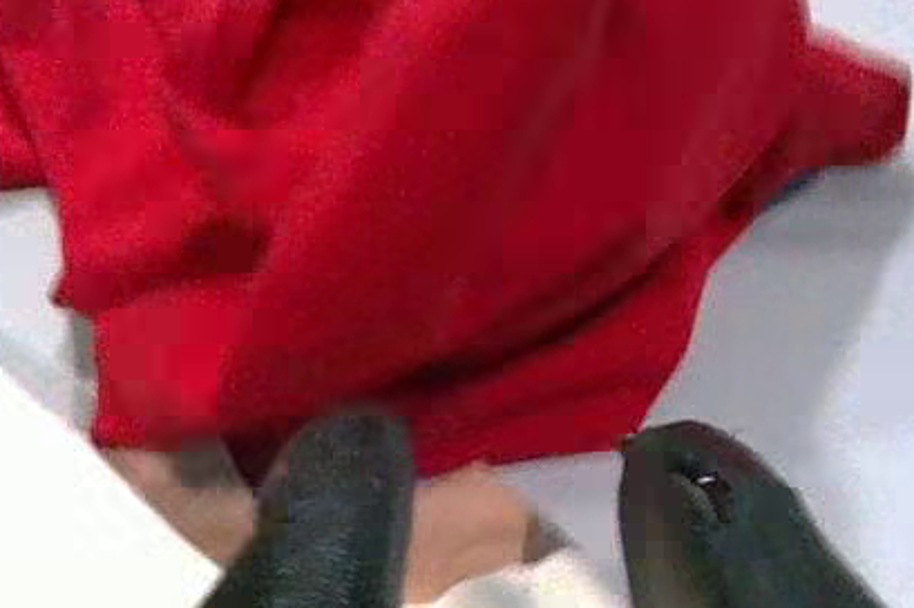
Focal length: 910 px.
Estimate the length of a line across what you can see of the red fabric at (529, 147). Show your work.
Real size ≈ 28.6 cm
Edge pixels: (61, 226), (905, 85)
Size in the image = √((905 - 61)² + (226 - 85)²) = 856 px
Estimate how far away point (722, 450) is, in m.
0.086
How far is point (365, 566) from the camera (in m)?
0.068
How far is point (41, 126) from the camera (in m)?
0.351
